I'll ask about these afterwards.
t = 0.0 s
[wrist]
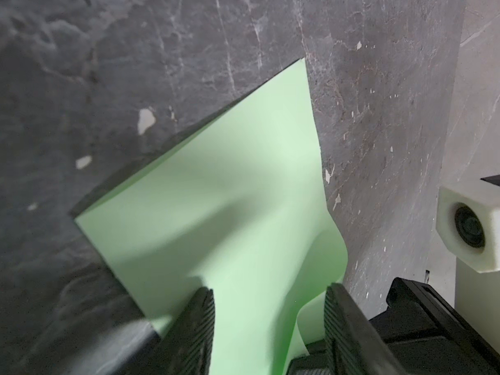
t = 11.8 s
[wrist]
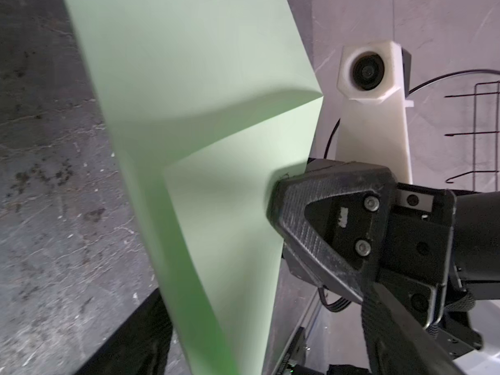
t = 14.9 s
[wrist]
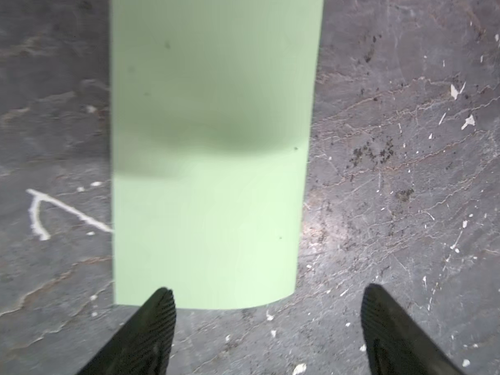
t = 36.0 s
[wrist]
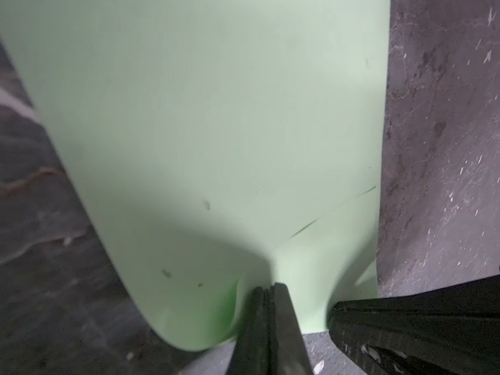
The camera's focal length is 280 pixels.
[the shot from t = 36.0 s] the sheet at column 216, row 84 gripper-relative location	Left: 12 mm, up: 70 mm, forward: 6 mm
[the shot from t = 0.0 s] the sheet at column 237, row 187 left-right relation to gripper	Left
